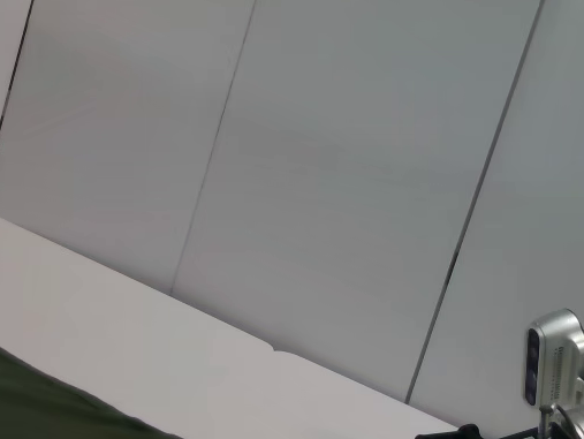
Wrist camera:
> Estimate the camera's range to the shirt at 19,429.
The distance from the camera to the shirt at 19,429 is 54.2 cm.
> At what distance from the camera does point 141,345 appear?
The distance between the lens and point 141,345 is 79.8 cm.
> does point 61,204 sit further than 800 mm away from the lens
Yes
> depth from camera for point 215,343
The distance from the camera to point 215,343 is 87.5 cm.
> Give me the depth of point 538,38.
Measured from the camera, point 538,38 is 81.1 cm away.
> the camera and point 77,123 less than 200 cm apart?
Yes
